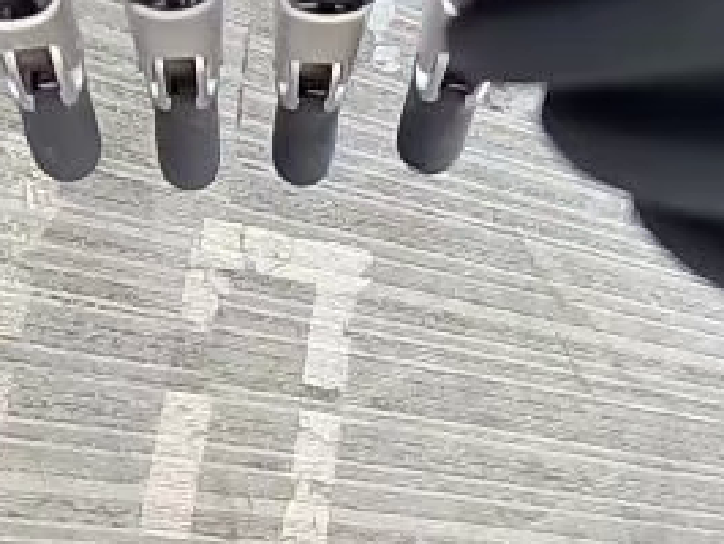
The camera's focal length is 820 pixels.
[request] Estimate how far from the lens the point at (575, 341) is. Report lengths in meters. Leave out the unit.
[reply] 0.811
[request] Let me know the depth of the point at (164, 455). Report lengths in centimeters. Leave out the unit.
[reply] 59.7
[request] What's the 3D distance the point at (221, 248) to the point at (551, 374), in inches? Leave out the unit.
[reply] 13.5
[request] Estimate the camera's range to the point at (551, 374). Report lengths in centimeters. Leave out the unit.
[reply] 79.4
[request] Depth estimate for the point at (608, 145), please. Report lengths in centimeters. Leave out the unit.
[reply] 8.8
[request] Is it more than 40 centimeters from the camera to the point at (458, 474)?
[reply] yes
